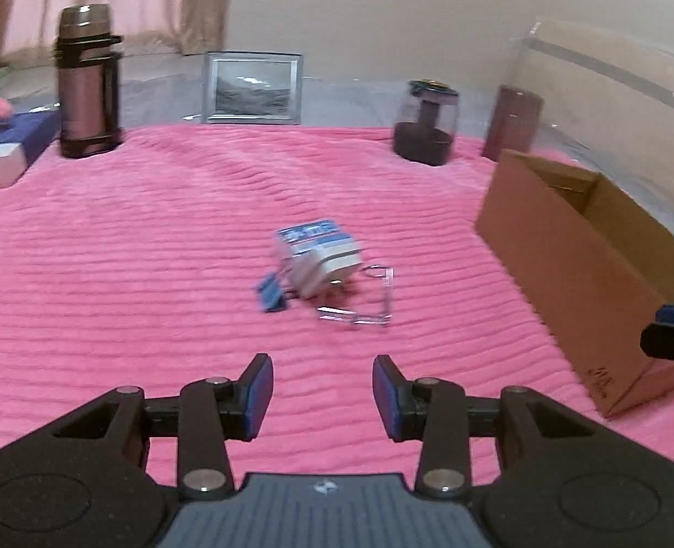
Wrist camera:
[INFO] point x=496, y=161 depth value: 867 millimetres
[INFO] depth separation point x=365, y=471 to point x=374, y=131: 603 millimetres
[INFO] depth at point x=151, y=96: 966 millimetres
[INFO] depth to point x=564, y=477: 56 millimetres
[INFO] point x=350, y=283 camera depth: 439 millimetres
